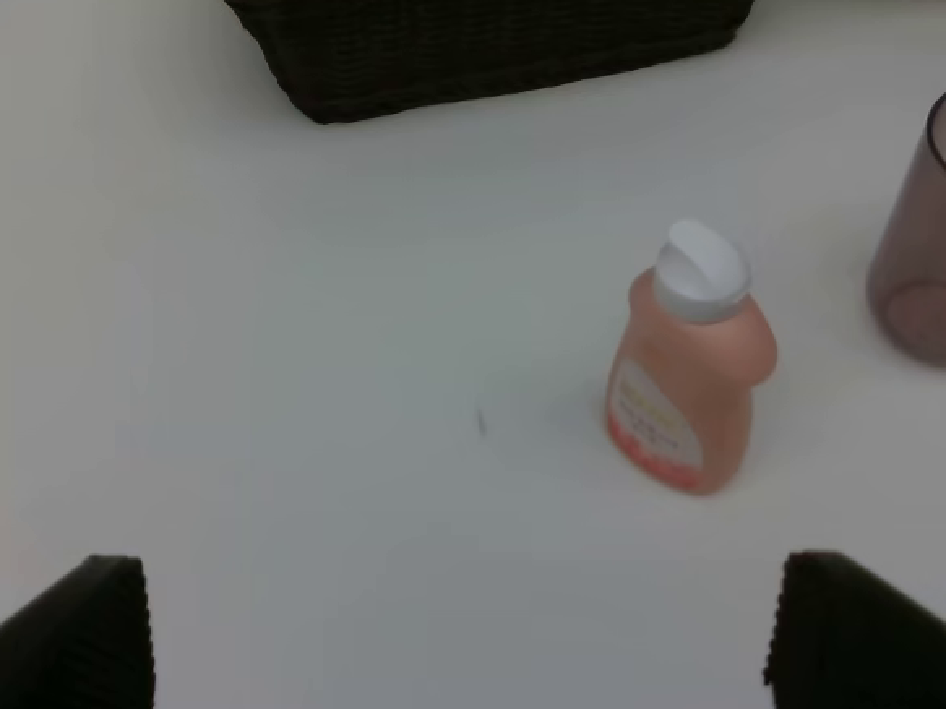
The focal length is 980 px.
How far does the hand need to go straight ahead to be even with the bottle located at column 698, row 344?
roughly 17.7 centimeters

Is the dark basket located at column 367, row 33 inside 20 centimeters of the manipulator's finger tips? Return a boolean.
false

Distance the end effector must still advance to come level with the mauve cup located at column 907, row 271?
roughly 24.8 centimeters

does the gripper need to shift left to line up with the bottle located at column 698, row 344
Return a boolean.
false

Camera view: the mauve cup located at column 907, row 271 left or right of the gripper?
right

